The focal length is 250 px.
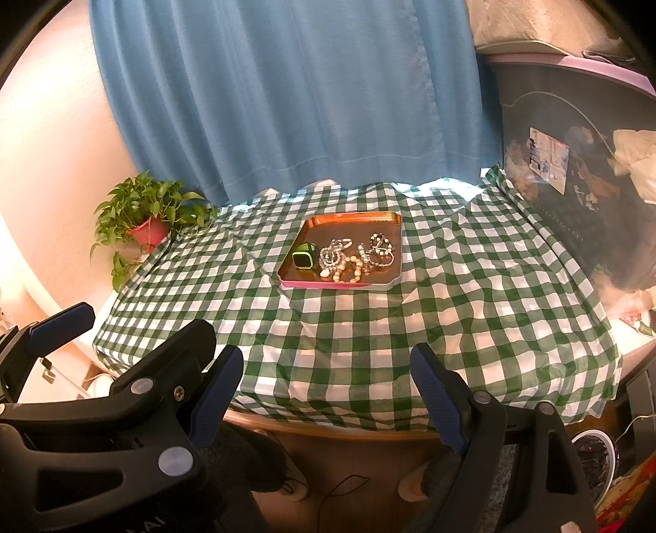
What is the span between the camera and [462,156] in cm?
58.7

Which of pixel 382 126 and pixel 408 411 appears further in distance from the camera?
pixel 382 126

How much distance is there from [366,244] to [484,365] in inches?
13.96

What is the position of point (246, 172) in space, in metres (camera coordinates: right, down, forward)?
(-0.279, -0.364, 0.786)

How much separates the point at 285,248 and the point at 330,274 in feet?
0.53

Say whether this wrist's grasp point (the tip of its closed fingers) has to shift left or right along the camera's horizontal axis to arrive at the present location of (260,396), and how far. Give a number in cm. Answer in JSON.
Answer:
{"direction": "left", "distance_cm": 10.5}

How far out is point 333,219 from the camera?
2.123ft

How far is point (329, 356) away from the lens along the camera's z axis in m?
0.37

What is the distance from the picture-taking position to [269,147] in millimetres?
699

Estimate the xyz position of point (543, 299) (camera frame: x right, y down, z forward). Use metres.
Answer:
(0.390, 0.039, 0.327)

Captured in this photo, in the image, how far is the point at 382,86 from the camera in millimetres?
499

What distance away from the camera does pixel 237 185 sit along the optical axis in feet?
2.60

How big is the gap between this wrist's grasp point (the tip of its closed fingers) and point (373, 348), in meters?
0.26

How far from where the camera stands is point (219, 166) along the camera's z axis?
724mm

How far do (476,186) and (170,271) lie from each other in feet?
3.21

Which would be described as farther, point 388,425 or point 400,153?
point 400,153

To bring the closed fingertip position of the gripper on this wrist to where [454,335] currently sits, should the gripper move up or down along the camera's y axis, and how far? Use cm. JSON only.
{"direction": "down", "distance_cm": 4.8}

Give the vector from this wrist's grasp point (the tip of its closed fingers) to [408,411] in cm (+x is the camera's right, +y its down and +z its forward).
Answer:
(11.2, 14.8, 17.1)

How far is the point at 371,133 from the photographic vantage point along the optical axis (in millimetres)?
606

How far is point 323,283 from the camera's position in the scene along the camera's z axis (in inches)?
18.56

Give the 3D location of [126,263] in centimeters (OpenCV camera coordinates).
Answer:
(-73.5, -5.2, 70.4)

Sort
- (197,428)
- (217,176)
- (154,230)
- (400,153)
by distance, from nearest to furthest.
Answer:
(197,428) < (400,153) < (154,230) < (217,176)

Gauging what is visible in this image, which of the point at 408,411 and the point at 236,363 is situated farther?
the point at 408,411

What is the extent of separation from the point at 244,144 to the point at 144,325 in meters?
0.64

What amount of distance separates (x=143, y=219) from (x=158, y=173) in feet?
0.71

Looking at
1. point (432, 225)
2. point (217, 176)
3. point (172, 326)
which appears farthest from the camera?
point (217, 176)

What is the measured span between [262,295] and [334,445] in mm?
551
